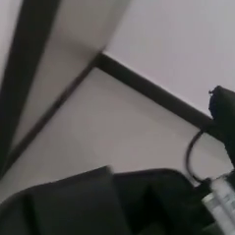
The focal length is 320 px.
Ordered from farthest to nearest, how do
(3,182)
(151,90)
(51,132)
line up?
(151,90) → (51,132) → (3,182)

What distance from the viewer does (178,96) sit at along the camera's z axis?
51.19 inches

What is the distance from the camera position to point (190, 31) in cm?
114.4

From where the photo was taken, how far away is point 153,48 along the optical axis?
1208mm

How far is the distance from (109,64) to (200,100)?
1.223 feet

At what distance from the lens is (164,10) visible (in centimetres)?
111.9

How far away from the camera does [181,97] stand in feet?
4.262

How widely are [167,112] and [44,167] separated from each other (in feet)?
2.091

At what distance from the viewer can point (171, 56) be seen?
1.208 m

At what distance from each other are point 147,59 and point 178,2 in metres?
0.232

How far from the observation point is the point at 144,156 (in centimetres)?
112.0

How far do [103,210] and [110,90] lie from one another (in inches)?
38.17

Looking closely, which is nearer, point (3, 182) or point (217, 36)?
point (3, 182)

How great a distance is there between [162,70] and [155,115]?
0.580 ft

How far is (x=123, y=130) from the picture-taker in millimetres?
1140

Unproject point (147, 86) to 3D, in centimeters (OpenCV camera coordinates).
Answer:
(11.3, -12.4, 128.9)

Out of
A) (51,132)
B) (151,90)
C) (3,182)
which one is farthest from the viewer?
(151,90)

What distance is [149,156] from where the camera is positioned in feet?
3.723

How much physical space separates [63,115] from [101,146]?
15.8cm

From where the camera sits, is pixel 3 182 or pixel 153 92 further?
pixel 153 92

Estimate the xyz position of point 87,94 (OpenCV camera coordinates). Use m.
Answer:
(-0.113, -0.082, 1.149)

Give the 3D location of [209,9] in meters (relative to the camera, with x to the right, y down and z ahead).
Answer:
(0.294, -0.352, 1.088)

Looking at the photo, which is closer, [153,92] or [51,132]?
[51,132]
